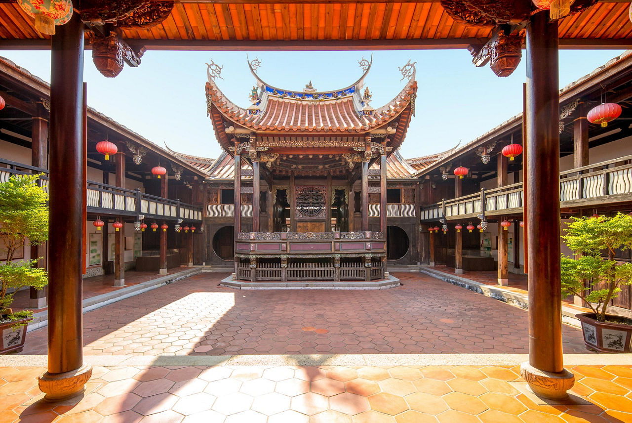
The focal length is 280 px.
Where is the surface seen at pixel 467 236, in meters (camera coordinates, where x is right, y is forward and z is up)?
(9.02, 16.67, -1.48)

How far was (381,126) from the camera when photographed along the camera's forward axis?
10.4m

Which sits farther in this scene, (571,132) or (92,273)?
(92,273)

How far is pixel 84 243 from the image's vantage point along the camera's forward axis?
2576mm

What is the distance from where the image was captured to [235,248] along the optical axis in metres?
11.1

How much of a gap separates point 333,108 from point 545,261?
39.3 feet

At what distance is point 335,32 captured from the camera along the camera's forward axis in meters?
3.38

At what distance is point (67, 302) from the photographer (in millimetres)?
2525

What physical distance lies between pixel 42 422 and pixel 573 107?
1098cm

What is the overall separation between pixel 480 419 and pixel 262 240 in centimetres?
878

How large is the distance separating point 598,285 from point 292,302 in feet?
26.5

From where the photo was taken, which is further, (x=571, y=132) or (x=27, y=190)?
(x=571, y=132)

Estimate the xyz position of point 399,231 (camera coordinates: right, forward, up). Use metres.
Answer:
(5.22, 17.61, -1.22)

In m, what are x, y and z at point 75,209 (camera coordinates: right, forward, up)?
(-2.22, 2.59, 0.02)

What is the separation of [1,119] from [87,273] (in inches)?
281

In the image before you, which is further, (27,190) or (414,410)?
(27,190)

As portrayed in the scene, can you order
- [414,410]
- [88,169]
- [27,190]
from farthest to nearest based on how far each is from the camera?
[88,169] > [27,190] > [414,410]

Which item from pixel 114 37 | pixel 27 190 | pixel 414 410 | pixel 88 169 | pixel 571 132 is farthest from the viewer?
pixel 88 169

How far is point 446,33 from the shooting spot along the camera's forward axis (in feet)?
11.1

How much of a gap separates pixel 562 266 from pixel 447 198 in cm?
1192

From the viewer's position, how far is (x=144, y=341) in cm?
498

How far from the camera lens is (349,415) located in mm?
2404

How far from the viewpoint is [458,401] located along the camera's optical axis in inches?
99.9
